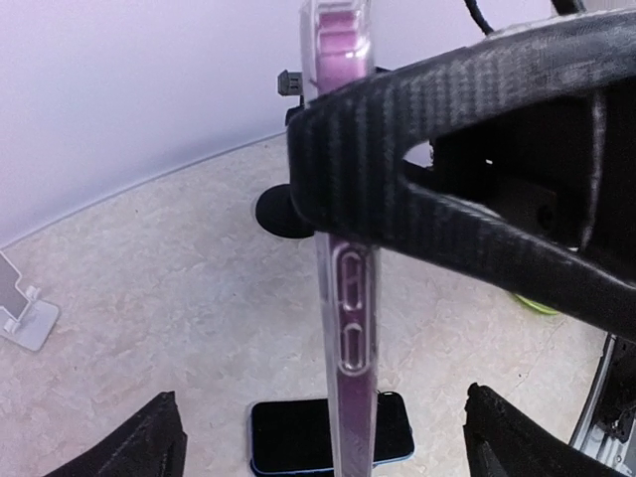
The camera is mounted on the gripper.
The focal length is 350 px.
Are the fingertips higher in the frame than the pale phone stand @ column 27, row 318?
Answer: No.
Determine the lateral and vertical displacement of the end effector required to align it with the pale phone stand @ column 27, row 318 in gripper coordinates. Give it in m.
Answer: 0.357 m left and 0.139 m down.
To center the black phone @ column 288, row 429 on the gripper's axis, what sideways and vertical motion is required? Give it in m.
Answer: 0.028 m left and 0.192 m down.
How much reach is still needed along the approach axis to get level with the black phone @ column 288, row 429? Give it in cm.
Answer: 11.8 cm.
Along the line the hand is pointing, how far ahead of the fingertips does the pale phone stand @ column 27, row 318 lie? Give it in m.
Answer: 0.182 m.
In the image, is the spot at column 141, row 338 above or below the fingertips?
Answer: Above.
